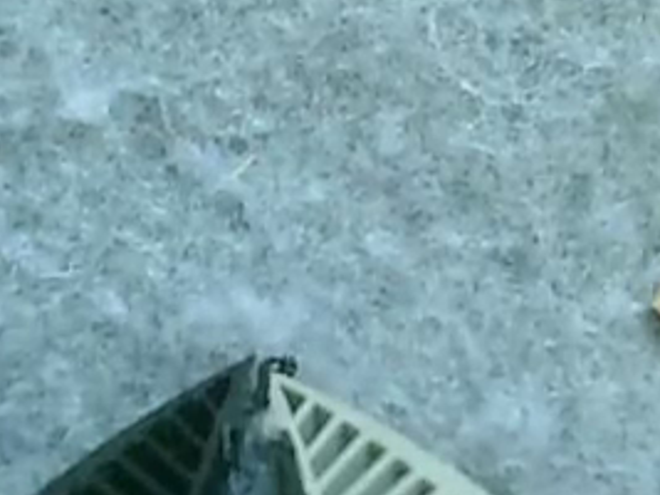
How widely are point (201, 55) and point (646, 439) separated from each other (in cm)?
7.2

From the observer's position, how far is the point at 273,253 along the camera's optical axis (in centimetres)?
13.6

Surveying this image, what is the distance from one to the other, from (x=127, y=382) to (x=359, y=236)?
0.03 meters

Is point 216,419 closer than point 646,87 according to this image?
Yes

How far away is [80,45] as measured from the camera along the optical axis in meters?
0.14

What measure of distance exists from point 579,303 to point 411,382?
23 millimetres

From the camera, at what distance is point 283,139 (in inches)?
5.39

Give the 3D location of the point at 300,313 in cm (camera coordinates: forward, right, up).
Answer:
(13.6, -0.4, -0.8)

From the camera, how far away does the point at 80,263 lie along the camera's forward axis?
0.14 meters

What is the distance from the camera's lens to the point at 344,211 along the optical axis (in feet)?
0.45

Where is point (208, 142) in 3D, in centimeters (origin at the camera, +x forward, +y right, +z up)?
(13.7, -1.5, 1.3)

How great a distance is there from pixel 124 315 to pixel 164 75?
3.0cm

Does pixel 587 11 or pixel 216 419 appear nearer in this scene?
pixel 216 419

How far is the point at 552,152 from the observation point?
0.451 ft

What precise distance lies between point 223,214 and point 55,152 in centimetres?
2.2

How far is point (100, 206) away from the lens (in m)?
0.14

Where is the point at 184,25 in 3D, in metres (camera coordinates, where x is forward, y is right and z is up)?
(0.137, -0.018, 0.027)

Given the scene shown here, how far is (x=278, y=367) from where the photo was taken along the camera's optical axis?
13.2 cm

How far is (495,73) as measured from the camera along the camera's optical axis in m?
0.14

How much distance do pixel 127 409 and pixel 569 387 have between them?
0.05 metres
